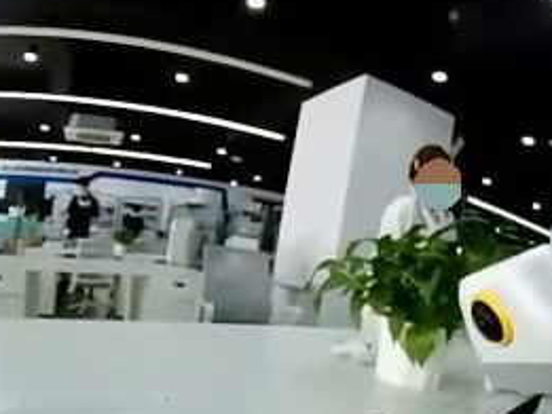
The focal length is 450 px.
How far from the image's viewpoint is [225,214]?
5090 mm

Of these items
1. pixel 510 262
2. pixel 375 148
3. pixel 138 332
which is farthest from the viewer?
pixel 375 148

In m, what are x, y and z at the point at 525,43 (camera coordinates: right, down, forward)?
(1.491, -1.179, 2.433)

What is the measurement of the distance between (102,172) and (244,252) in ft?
9.194

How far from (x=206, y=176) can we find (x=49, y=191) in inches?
72.27

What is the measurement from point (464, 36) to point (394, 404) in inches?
105.54

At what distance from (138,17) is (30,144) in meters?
2.565

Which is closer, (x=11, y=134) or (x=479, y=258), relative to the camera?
(x=479, y=258)

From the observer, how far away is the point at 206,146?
5.124 metres

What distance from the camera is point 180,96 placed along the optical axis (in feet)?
15.077

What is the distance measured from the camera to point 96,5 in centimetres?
290.7

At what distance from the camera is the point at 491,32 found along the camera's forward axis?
97.36 inches

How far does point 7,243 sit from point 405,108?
13.867ft

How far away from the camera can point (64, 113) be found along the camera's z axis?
4765mm

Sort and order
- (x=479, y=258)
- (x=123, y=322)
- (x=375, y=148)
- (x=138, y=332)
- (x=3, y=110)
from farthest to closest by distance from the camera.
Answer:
(x=3, y=110)
(x=375, y=148)
(x=123, y=322)
(x=138, y=332)
(x=479, y=258)

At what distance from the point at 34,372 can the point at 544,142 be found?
4.149 meters

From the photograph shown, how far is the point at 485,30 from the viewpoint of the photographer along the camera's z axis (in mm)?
2479

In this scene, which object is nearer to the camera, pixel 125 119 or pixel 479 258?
pixel 479 258

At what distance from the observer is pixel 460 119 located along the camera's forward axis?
3.716 m

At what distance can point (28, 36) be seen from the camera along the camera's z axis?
10.703 feet

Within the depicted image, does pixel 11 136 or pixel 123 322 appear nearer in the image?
pixel 123 322

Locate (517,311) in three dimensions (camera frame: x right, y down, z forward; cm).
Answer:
(10.3, 4.0, 16.7)

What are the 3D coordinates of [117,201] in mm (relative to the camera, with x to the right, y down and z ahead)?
(-1787, -148, 4877)
